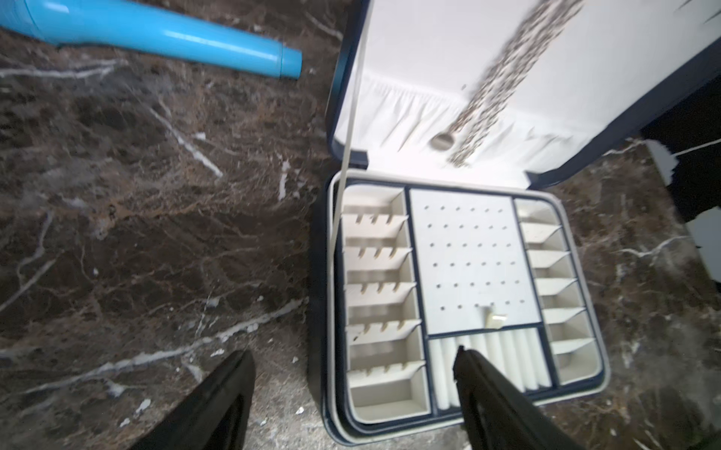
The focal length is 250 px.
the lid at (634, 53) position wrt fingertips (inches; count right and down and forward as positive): (7.8, -4.1, 5.7)
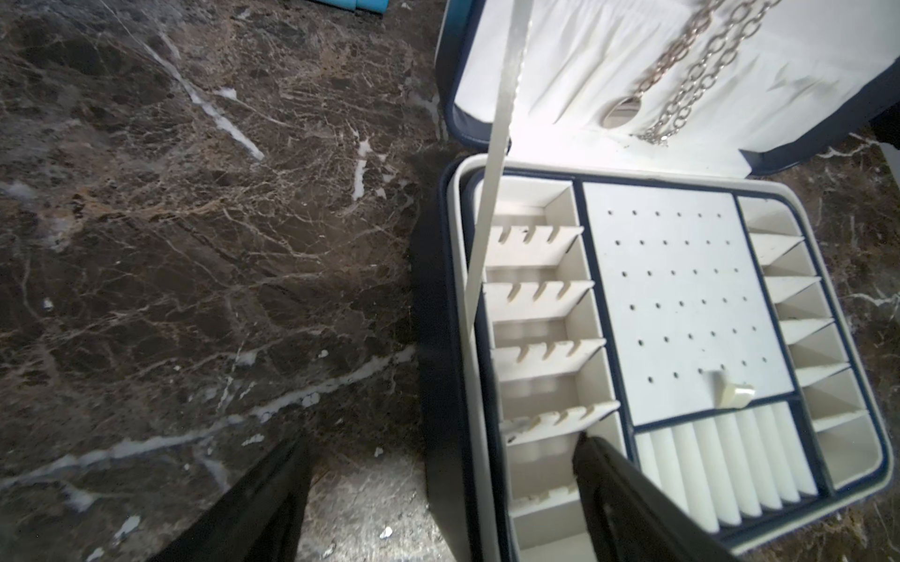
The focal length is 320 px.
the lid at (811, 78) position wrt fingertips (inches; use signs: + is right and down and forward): (7.3, -3.9, 4.7)
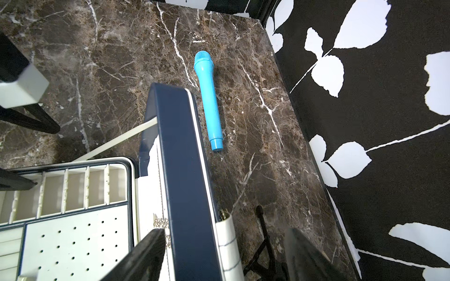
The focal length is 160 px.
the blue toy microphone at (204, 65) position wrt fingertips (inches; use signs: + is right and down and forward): (-1.9, -3.0, 13.8)
